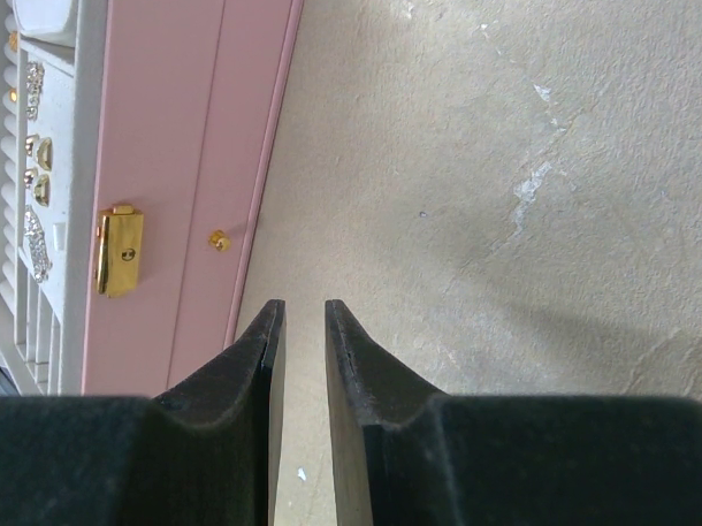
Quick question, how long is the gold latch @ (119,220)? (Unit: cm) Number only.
3.7
